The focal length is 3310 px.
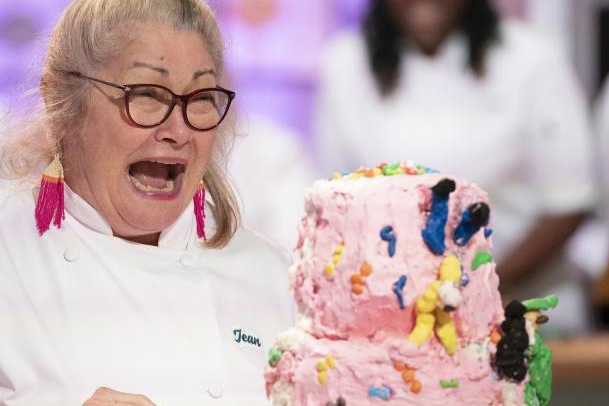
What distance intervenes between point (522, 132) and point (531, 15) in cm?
319

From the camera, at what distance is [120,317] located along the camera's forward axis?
447 centimetres

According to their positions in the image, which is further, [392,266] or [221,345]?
[221,345]

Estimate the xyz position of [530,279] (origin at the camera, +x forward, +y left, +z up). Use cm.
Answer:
(902, -61, -21)

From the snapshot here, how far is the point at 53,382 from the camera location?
4.32 m

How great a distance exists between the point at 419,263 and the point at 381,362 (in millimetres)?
110

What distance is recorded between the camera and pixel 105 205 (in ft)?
14.9

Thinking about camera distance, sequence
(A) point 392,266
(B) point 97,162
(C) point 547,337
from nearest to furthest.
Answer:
(A) point 392,266
(B) point 97,162
(C) point 547,337

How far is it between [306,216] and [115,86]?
876 millimetres

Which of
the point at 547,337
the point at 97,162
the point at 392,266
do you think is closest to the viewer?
the point at 392,266

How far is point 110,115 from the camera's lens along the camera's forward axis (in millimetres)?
4439

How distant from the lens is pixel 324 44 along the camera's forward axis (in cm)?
1264

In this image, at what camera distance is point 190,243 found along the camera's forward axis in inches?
186

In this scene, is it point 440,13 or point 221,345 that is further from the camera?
point 440,13

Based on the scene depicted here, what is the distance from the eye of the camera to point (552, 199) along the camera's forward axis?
361 inches

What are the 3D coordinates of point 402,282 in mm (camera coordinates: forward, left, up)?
(3353, -99, -80)

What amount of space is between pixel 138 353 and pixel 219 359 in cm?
14

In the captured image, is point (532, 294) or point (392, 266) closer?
point (392, 266)

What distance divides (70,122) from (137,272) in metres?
0.23

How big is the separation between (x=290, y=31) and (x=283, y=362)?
918 centimetres

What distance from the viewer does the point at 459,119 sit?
373 inches

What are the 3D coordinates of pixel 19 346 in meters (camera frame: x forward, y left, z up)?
(4.34, 0.37, -0.19)

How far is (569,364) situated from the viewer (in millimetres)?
7679
